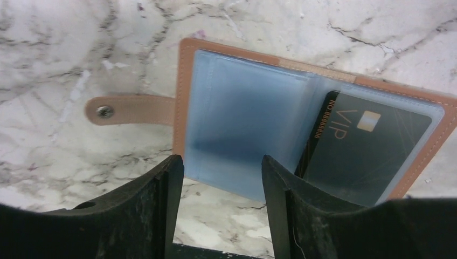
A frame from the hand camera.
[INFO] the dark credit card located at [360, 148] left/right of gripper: right
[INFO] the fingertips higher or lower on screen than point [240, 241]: higher
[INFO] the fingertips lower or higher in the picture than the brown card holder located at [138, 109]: lower
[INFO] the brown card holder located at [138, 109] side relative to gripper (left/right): left
